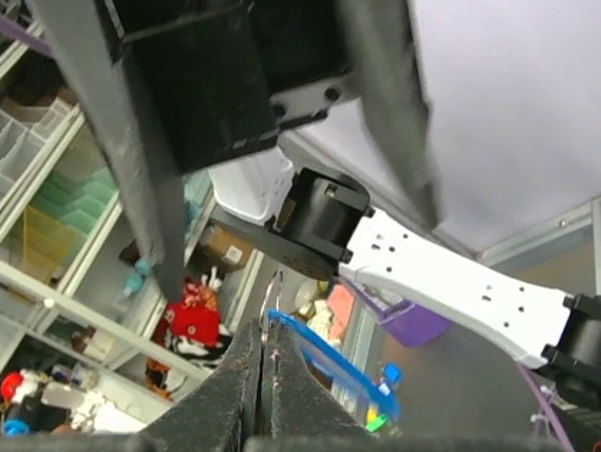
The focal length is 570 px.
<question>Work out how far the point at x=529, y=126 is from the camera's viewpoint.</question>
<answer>~68.5 cm.</answer>
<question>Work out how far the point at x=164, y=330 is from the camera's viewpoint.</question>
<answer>~215.0 cm.</answer>
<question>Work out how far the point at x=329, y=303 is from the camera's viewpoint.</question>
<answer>~222.9 cm.</answer>
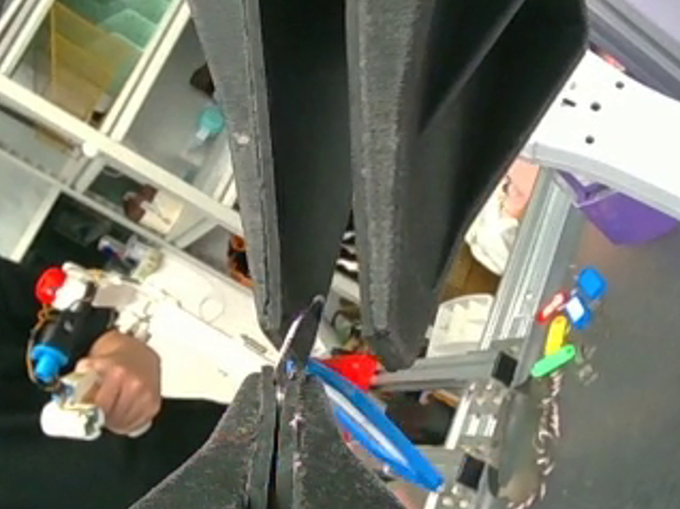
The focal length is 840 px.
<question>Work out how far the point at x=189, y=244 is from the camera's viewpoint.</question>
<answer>~240.0 cm.</answer>
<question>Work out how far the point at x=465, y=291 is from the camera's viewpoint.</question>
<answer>~221.4 cm.</answer>
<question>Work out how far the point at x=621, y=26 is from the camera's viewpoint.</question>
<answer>~74.5 cm.</answer>
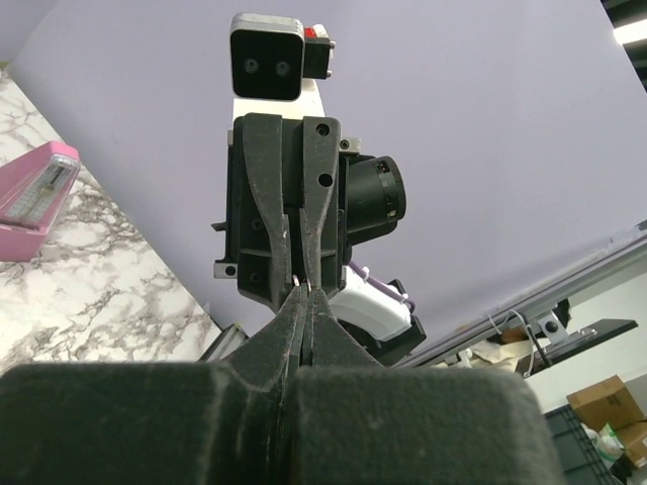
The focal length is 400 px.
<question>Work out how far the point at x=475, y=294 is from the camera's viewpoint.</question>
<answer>~83.5 cm.</answer>
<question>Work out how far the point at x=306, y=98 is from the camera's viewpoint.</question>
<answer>~25.1 cm.</answer>
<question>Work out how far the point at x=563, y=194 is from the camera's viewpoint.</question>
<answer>~74.0 cm.</answer>
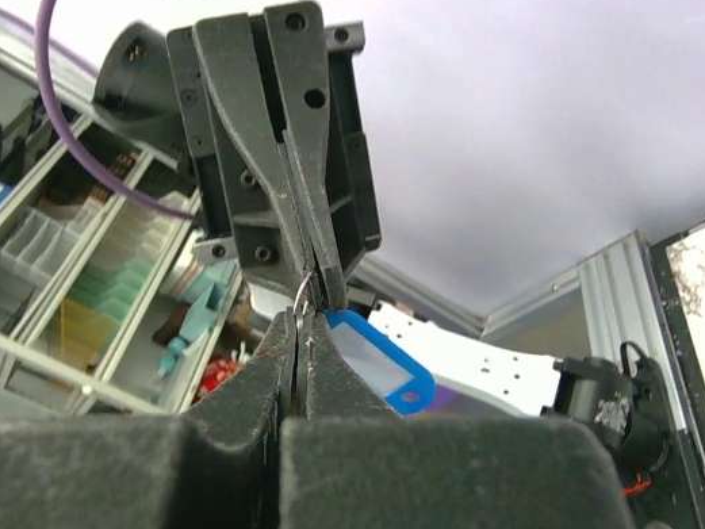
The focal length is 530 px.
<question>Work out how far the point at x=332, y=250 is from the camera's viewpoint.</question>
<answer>~15.0 cm.</answer>
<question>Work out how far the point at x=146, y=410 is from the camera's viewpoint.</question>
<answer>~194.4 cm.</answer>
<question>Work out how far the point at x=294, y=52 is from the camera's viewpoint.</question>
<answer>~18.8 cm.</answer>
